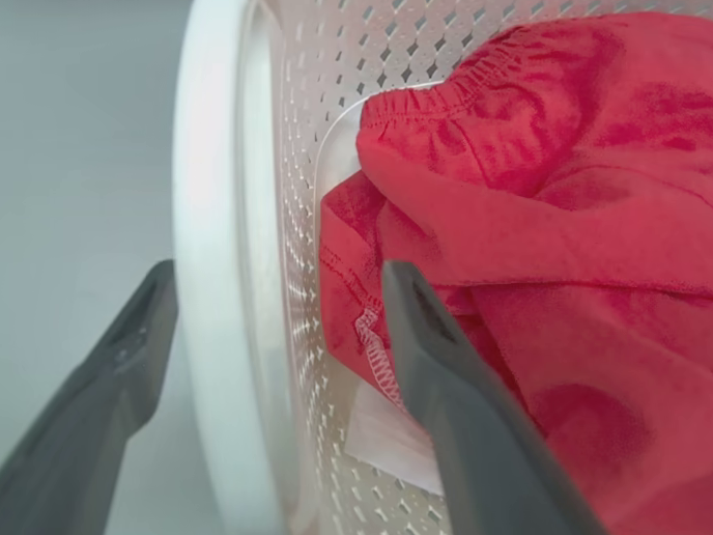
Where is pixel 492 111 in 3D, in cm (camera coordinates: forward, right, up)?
(18.1, 4.6, 5.4)

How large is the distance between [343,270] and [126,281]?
0.398 feet

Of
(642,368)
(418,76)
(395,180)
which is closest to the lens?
(642,368)

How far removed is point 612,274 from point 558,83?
81 millimetres

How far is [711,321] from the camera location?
0.425ft

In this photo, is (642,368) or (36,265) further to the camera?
(36,265)

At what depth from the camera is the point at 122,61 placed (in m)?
0.243

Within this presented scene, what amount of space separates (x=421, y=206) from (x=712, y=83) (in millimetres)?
100

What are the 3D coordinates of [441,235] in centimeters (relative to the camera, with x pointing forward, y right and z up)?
(15.0, 2.4, 0.9)

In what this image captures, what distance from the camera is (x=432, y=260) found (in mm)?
157

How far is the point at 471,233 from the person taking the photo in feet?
0.477

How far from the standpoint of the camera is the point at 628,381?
0.413ft

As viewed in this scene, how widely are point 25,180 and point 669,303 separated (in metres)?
0.262

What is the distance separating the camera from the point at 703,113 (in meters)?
0.168

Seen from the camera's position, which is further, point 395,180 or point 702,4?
point 702,4

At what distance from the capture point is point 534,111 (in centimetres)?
17.7

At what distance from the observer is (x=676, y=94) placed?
16.9 centimetres

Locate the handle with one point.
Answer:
(217, 228)
